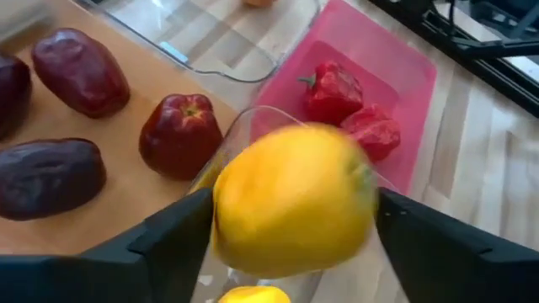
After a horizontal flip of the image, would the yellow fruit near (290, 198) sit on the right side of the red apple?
no
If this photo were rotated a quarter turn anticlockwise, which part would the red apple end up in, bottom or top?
bottom
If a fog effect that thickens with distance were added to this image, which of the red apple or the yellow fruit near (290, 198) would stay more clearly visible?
the yellow fruit
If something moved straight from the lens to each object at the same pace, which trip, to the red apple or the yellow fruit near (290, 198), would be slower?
the red apple
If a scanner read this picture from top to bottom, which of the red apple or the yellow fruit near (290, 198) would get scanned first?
the red apple
